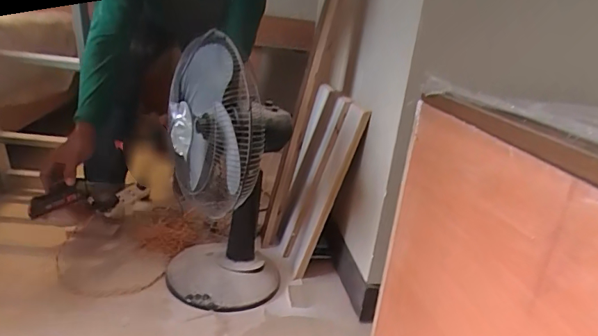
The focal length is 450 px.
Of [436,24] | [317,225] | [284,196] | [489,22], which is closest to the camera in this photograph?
[436,24]

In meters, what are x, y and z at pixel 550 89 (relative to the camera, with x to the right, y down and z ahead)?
(0.709, -0.221, 1.260)

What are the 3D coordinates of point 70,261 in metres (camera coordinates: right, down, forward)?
(-0.607, 0.249, 1.187)

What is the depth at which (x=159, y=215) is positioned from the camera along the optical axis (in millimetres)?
1399

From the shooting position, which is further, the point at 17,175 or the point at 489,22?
the point at 17,175

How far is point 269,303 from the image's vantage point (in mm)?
1099

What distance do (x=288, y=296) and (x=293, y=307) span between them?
32mm

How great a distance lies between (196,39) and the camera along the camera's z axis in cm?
102.3

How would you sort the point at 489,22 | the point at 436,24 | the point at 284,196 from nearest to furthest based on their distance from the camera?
the point at 436,24
the point at 489,22
the point at 284,196

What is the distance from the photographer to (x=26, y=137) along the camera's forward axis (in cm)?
141.6

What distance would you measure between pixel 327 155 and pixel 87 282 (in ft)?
2.323

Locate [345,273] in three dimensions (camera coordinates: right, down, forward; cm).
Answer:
(13.1, 29.8, 126.3)

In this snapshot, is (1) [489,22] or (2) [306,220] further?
(2) [306,220]

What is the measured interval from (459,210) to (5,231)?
1335 millimetres

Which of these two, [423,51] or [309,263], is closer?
[423,51]

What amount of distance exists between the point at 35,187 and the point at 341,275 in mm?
1011

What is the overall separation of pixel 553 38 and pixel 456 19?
35.9 centimetres

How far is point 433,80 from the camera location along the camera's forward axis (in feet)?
2.232

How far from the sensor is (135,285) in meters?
1.120

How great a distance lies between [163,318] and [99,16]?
0.706m

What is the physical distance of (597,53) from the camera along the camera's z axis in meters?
1.200

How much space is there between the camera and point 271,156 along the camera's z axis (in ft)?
5.808

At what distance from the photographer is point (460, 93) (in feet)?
2.004
